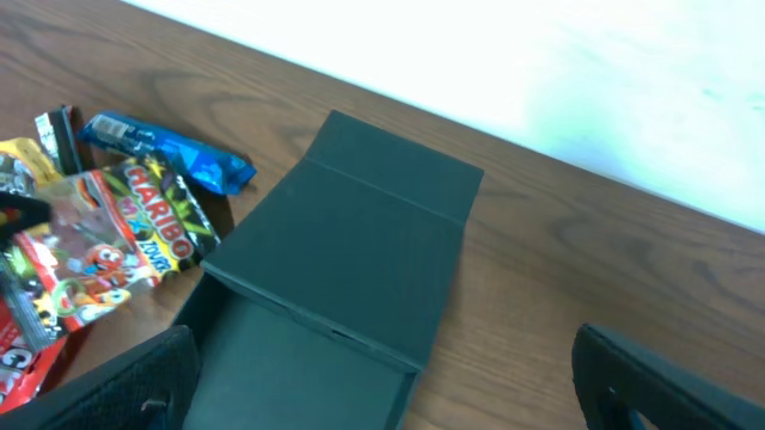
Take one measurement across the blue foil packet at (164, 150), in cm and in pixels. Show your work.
True span ≈ 17.5 cm
Opposite edges: (89, 122), (246, 182)
Apparent span = sqrt((246 - 89)^2 + (182 - 122)^2) = 168 px
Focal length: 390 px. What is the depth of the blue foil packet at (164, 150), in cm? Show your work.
Depth = focal length * true span / apparent span = 390 * 17.5 / 168 = 40.6 cm
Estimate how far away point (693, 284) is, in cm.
42.9
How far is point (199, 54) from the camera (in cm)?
50.5
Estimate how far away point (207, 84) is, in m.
0.49
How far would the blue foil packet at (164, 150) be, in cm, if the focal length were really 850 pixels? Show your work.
Depth = focal length * true span / apparent span = 850 * 17.5 / 168 = 88.5 cm
